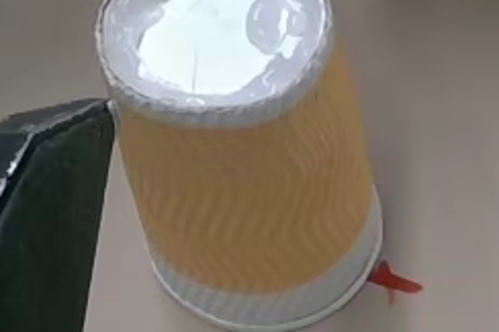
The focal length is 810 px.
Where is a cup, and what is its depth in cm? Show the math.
Pixel: (240, 148)
Edges: (125, 166), (357, 105)
Apparent size = √((357 - 125)² + (166 - 105)²) = 240 px
Physical size ≈ 5.7 cm
Depth = focal length × physical size / apparent size = 810 × 5.7 / 240 = 19.2 cm
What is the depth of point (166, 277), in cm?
22.0
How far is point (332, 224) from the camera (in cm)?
20.2
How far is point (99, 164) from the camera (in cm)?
9.5
